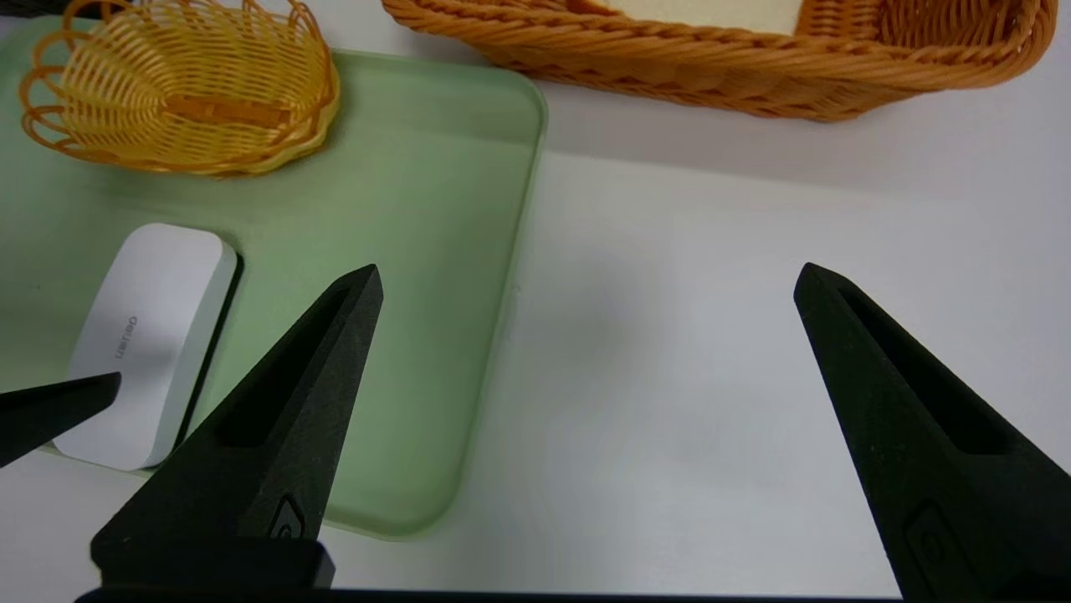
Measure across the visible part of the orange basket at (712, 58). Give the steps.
Physical span ~ 25.6 cm
Opposite edges: (490, 61), (1038, 61)
Apparent span = 1038 - 490 = 548 px
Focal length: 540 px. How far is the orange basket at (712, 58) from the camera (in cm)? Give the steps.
Distance = focal length * physical span / apparent span = 540 * 25.6 / 548 = 25.2 cm
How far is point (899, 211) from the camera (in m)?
0.29
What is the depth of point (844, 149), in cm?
30.7
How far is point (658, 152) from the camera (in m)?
0.32
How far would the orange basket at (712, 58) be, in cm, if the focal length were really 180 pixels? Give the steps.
Distance = focal length * physical span / apparent span = 180 * 25.6 / 548 = 8.4 cm
